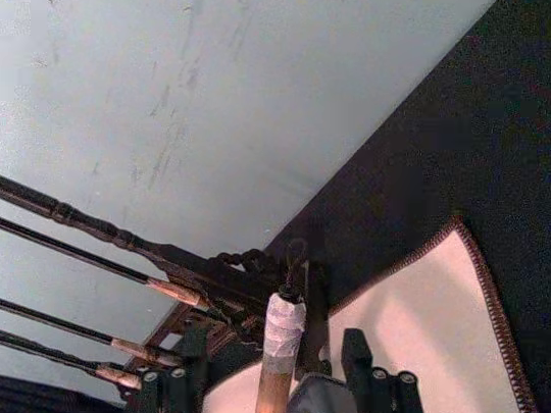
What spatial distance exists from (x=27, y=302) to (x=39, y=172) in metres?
0.345

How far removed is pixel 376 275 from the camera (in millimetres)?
279

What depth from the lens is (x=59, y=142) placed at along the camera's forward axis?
0.411 metres

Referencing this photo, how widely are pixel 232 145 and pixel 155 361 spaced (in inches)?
8.62

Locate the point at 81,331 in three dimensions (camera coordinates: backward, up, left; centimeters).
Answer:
(-33.8, -10.9, 16.9)

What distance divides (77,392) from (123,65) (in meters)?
0.951

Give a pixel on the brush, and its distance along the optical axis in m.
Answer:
(274,378), 0.145 m

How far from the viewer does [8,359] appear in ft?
2.835

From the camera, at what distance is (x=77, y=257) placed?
25.7cm

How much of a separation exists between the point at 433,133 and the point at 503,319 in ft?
0.498

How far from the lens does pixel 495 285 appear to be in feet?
0.643

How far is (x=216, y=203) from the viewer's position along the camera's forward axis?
1.521 feet

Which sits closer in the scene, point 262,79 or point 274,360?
point 274,360

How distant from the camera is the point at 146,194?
0.461 metres

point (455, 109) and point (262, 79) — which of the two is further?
point (262, 79)

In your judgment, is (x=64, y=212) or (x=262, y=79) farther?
(x=262, y=79)

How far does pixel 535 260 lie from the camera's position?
0.606ft

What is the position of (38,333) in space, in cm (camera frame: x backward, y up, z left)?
(-76.0, -25.1, 46.7)
